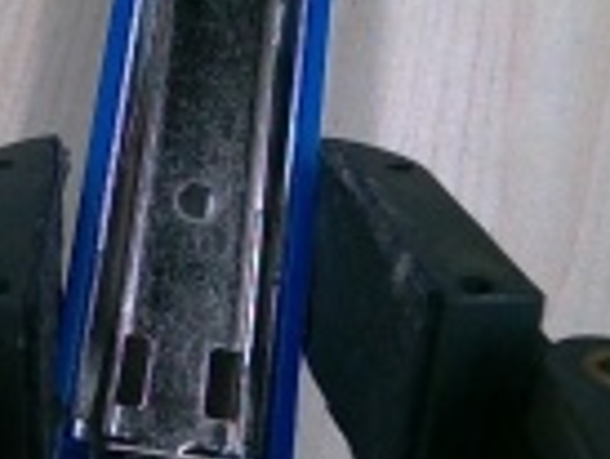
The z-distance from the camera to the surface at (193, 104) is 101 mm.
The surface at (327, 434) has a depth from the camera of 133 mm.
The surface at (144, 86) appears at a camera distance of 99 mm.
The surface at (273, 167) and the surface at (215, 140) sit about 7 mm from each other.
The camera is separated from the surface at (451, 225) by 87 mm.
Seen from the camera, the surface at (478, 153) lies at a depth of 152 mm.
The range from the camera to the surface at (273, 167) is 100 mm.
